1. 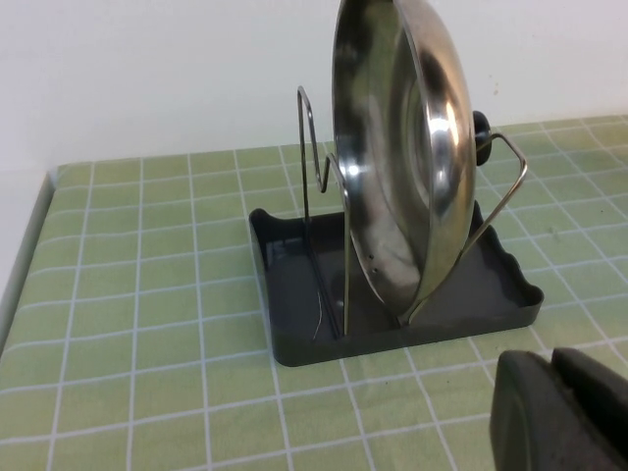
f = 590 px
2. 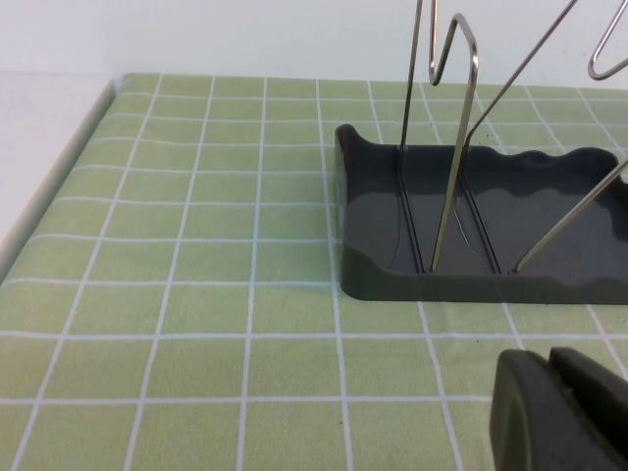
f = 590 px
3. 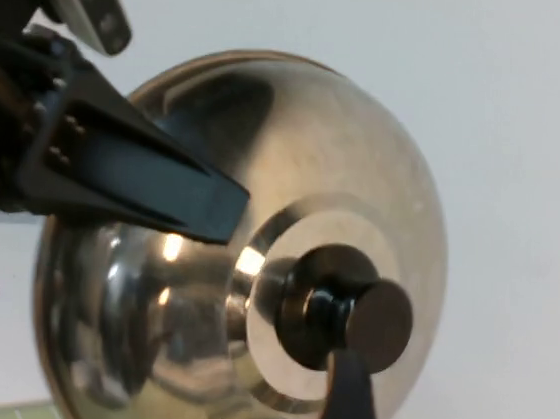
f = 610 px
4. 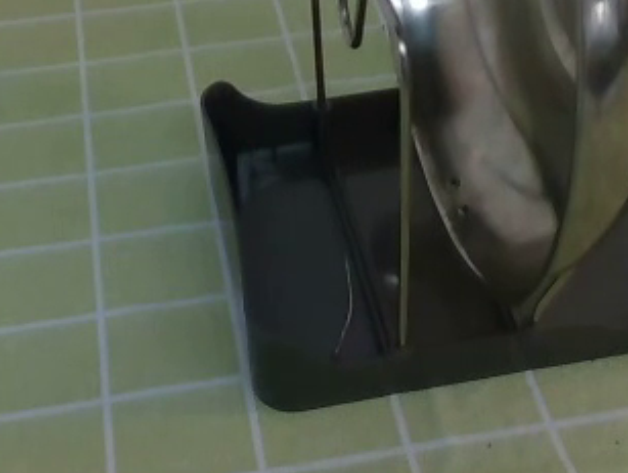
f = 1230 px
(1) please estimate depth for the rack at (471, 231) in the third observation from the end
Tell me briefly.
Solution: That's 0.404m.
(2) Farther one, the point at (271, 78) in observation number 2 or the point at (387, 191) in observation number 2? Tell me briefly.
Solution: The point at (271, 78) in observation number 2.
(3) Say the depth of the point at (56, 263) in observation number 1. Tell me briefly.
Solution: 0.511m, roughly.
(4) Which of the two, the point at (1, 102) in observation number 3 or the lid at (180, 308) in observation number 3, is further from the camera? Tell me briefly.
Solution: The more distant is the lid at (180, 308) in observation number 3.
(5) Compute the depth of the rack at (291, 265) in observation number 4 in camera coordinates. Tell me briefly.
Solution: Depth: 0.482m.
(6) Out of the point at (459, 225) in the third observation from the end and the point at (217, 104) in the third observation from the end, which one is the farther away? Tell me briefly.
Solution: The point at (217, 104) in the third observation from the end, by depth.
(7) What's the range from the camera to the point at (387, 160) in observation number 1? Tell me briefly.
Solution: Estimated at 0.464m.
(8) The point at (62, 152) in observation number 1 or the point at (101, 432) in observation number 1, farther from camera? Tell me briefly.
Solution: My answer is the point at (62, 152) in observation number 1.
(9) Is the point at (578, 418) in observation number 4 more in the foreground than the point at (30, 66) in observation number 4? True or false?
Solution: true
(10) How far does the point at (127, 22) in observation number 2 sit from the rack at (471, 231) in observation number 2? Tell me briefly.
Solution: Best guess: 0.365m.
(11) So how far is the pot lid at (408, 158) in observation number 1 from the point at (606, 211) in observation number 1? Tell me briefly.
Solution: About 0.249m, straight-line.
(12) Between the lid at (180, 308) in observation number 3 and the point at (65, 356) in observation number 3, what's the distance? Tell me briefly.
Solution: About 0.047m.
